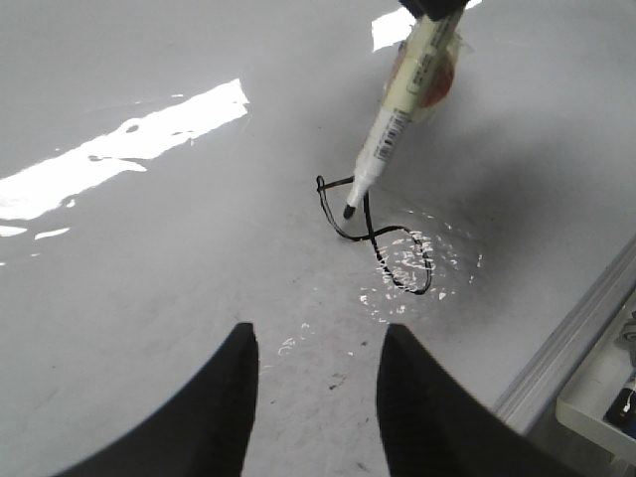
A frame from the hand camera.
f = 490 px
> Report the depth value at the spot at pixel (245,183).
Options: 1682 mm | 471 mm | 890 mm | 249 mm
249 mm
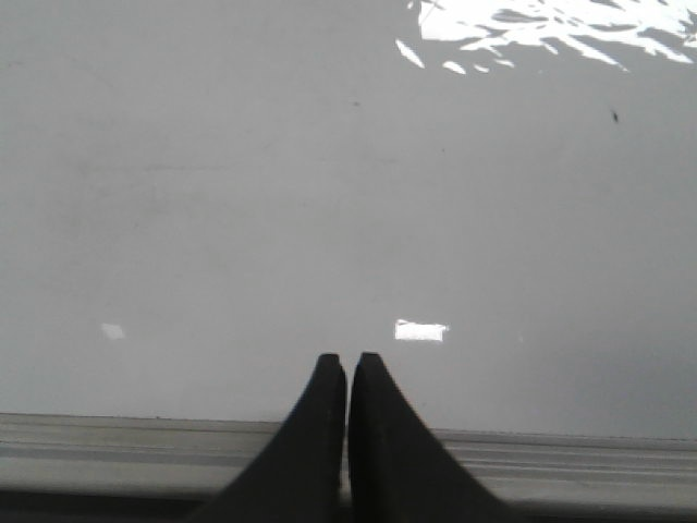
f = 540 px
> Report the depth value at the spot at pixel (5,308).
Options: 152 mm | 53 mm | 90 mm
152 mm
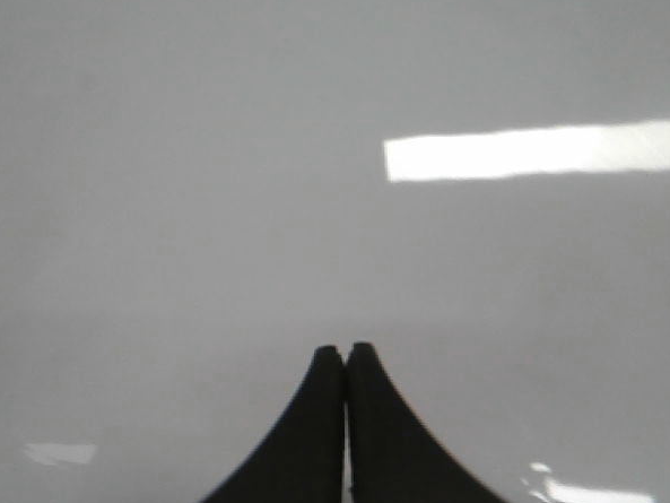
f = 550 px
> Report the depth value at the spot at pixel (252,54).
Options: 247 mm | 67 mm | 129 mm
247 mm
